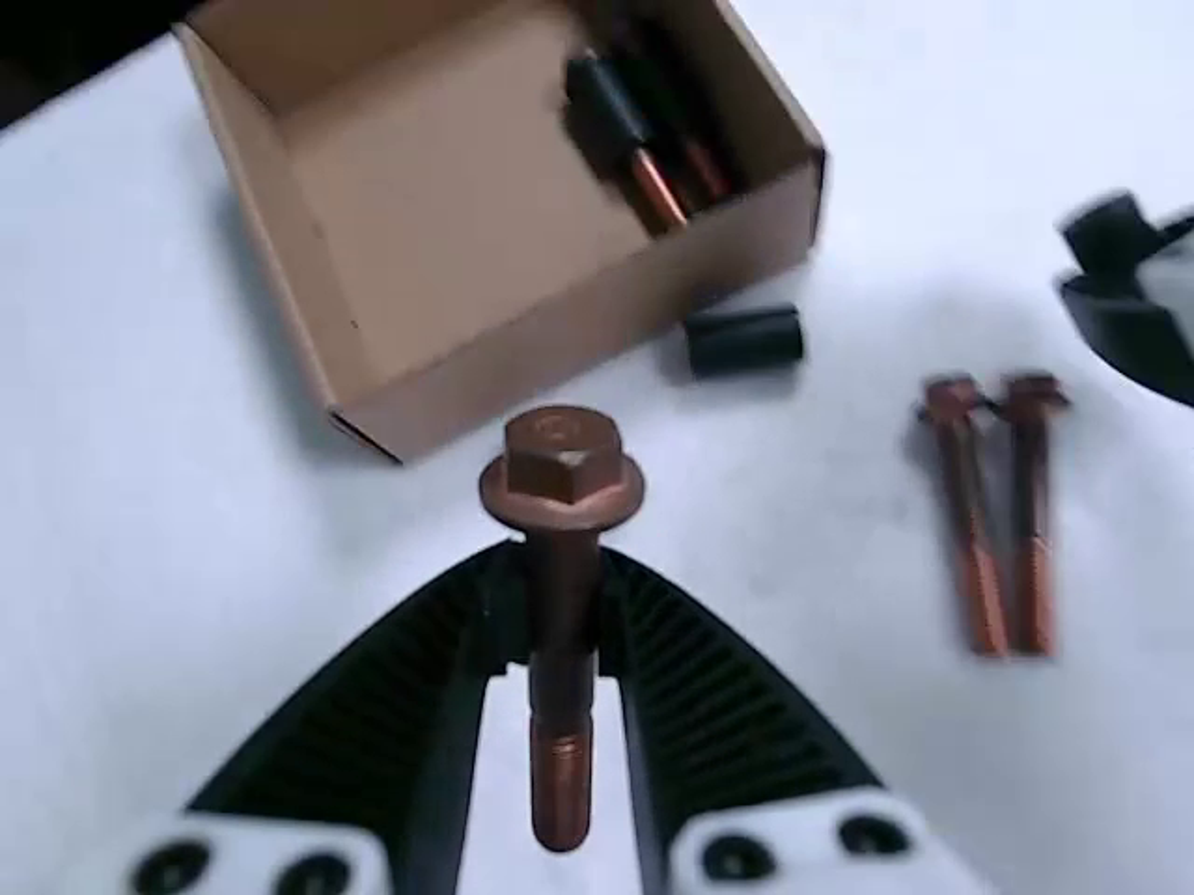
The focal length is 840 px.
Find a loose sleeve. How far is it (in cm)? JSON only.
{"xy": [741, 340], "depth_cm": 26.4}
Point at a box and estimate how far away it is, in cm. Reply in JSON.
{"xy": [558, 329], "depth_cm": 26.1}
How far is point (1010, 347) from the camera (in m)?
0.260
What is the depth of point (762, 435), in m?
0.264
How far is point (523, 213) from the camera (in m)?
0.315
